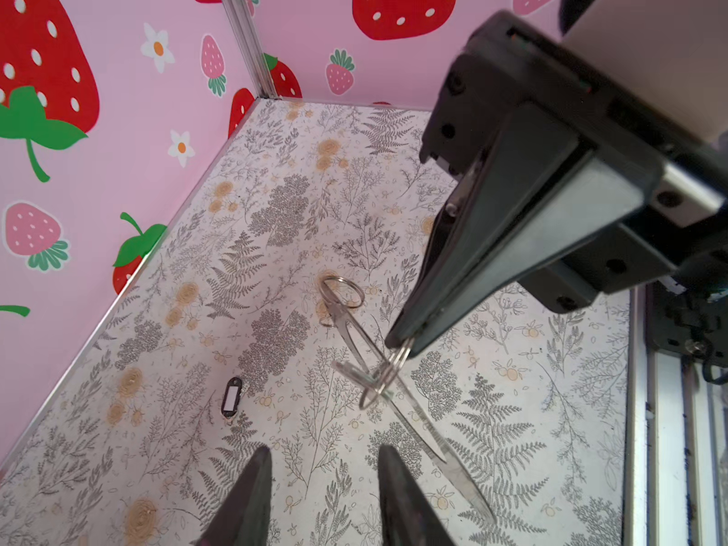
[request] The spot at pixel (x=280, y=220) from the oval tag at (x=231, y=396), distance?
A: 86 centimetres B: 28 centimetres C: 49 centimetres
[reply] B
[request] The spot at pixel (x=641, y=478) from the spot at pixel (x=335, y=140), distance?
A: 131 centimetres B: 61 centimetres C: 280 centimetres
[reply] B
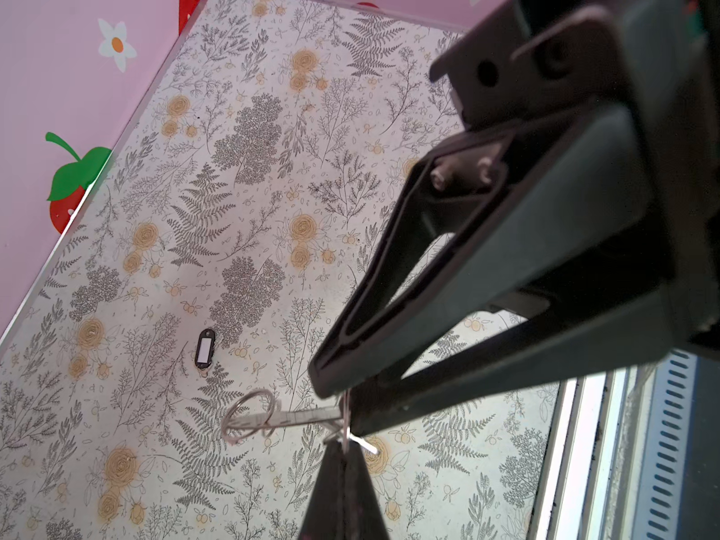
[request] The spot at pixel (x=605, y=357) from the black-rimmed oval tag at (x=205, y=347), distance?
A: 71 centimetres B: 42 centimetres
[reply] B
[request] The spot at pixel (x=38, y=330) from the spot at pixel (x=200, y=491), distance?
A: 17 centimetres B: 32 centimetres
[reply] B
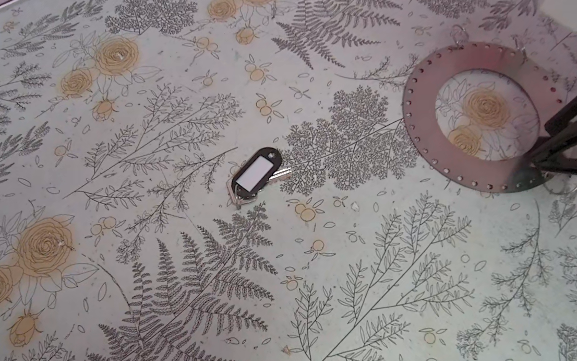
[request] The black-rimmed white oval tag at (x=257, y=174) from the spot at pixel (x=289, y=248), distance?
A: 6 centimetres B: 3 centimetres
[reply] A
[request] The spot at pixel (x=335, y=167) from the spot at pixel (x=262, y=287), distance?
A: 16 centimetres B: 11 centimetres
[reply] B
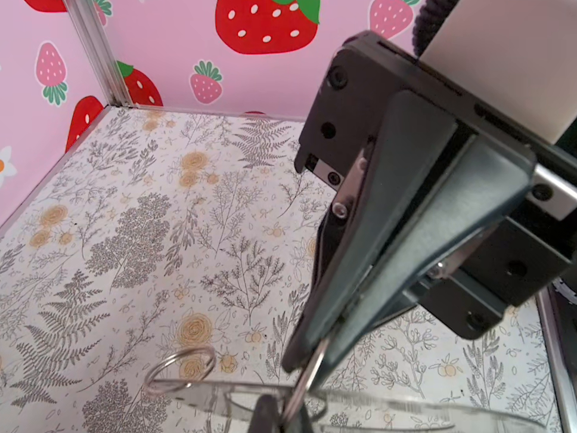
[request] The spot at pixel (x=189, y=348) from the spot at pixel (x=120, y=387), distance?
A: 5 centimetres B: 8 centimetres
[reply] B
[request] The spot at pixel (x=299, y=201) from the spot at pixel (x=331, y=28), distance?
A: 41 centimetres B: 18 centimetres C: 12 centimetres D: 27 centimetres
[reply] D
